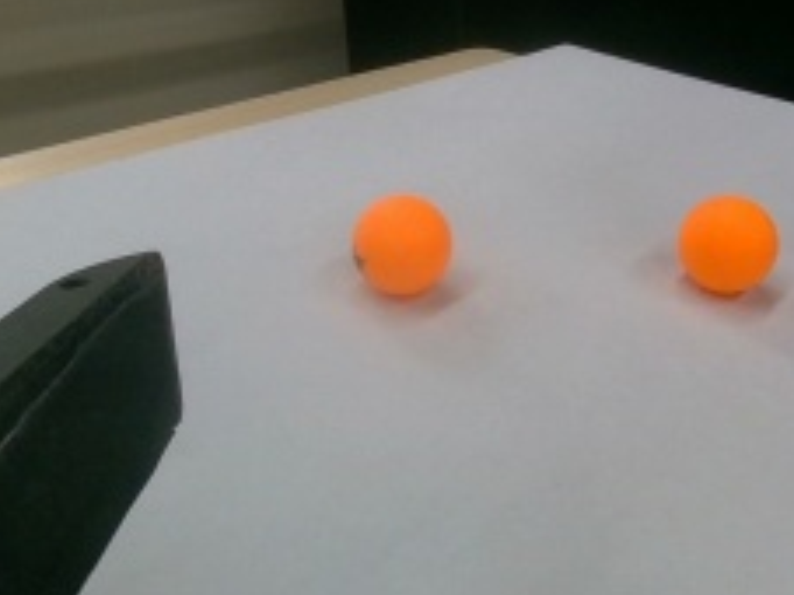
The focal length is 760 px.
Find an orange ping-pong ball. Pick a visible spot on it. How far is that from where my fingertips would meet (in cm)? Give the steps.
Where the fingertips would meet: pixel (523, 281), depth ≈ 11.4 cm
Orange ping-pong ball: pixel (403, 239), depth ≈ 29.2 cm
Forward = object depth - fingertip depth = 29.2 - 11.4 = 17.8 cm
Right of the fingertips ≈ -3.1 cm
Down from the fingertips ≈ -0.4 cm
Total distance = √(forward² + right² + down²) = √(17.8² + (-3.1)² + (-0.4)²) = 18.1 cm
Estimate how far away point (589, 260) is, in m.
0.343
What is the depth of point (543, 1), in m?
1.242
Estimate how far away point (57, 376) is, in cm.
6.6
